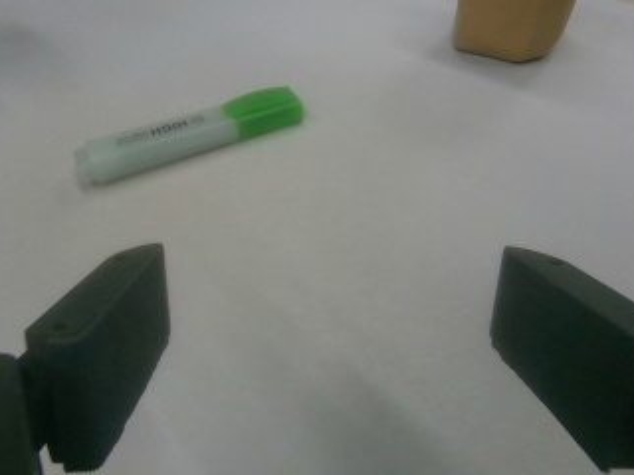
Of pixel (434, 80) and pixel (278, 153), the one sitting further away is pixel (434, 80).
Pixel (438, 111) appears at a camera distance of 9.9 inches.
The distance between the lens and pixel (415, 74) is 10.9 inches.
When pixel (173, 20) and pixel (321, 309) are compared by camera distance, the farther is pixel (173, 20).
